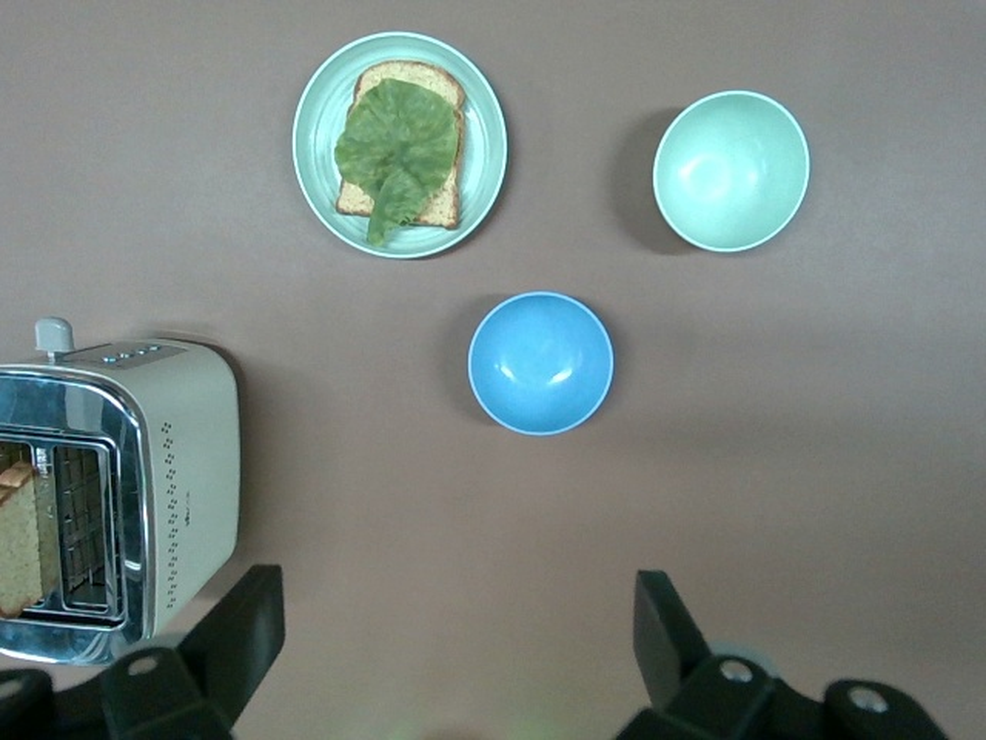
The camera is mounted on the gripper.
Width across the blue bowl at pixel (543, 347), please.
about 0.134 m

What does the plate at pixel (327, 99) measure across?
about 0.197 m

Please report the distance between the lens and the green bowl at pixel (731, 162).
about 0.554 m

